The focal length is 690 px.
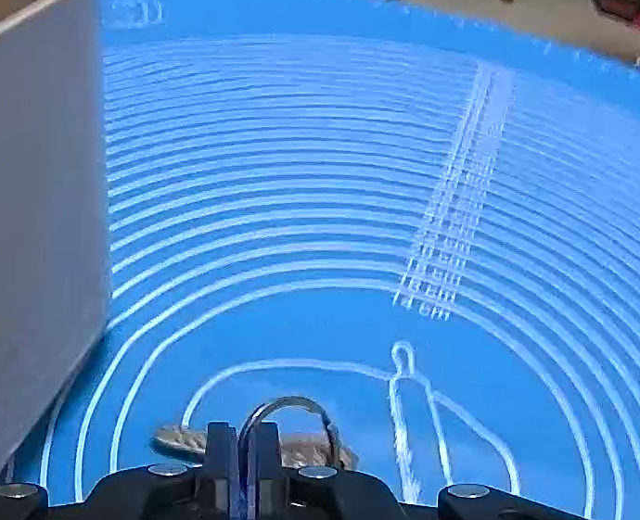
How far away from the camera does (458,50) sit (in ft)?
1.34

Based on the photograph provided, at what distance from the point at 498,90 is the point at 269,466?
0.31 metres

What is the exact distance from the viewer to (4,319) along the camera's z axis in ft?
0.46

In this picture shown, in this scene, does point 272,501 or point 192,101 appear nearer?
point 272,501

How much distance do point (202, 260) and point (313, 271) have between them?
1.58 inches

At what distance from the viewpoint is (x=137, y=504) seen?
8.7 cm

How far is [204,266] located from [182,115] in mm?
109

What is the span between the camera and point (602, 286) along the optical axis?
0.843ft

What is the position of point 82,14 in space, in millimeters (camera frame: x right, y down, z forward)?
(-48, -51, 131)

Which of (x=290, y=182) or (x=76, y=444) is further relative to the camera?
(x=290, y=182)

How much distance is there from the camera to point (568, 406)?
21.2 cm

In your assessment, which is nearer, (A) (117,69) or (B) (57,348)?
(B) (57,348)

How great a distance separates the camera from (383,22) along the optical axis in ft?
1.41

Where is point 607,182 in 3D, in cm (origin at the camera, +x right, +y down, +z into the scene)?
(13.8, -3.8, 31.3)

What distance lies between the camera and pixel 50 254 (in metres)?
0.15

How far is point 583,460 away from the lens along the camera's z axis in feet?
0.64

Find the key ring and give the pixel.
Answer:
(289, 421)

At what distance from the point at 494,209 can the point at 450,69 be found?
0.433ft
